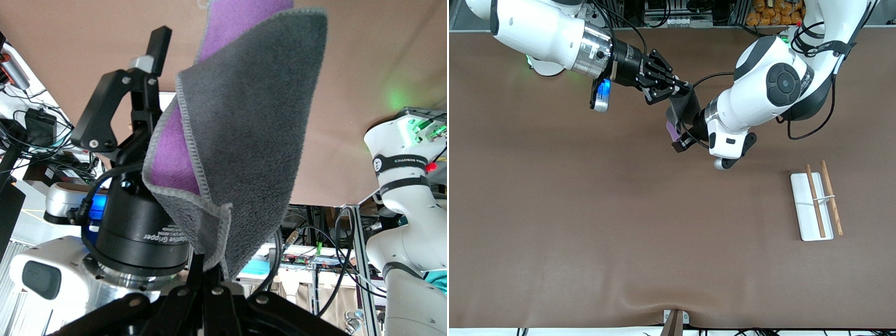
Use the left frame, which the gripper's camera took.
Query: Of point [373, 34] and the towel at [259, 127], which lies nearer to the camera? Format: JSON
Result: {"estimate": "towel at [259, 127]"}
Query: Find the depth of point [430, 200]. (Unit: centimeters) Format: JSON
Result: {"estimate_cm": 64.3}
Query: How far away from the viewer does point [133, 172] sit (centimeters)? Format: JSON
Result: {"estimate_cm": 20.8}
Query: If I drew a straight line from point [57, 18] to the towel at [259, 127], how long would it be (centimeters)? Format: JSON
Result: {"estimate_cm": 61.2}
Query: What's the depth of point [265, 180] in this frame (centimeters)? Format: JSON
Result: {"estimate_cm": 15.5}
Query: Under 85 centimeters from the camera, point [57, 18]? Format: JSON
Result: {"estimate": true}
